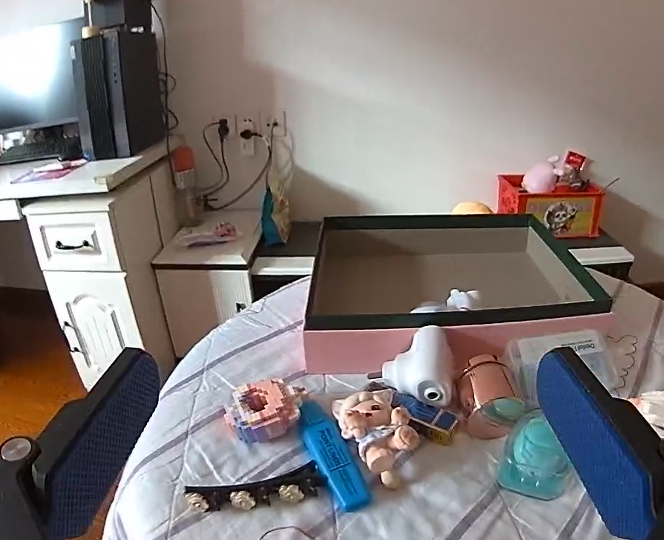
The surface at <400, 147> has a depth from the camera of 147 cm.
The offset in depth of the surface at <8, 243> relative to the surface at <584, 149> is 31 cm.
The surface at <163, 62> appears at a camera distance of 137 cm.
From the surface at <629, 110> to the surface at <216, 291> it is 158 cm.
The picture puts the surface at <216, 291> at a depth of 130 cm.
